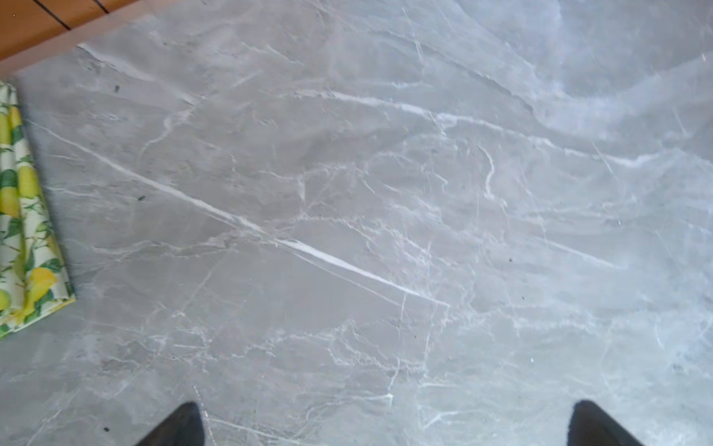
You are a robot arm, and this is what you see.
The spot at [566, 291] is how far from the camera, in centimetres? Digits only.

26.0

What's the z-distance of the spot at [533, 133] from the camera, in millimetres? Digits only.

284

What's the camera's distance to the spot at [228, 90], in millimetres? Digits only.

321

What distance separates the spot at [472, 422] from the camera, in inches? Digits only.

9.9

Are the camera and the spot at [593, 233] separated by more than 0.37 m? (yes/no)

No.

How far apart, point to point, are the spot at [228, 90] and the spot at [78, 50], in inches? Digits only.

5.5

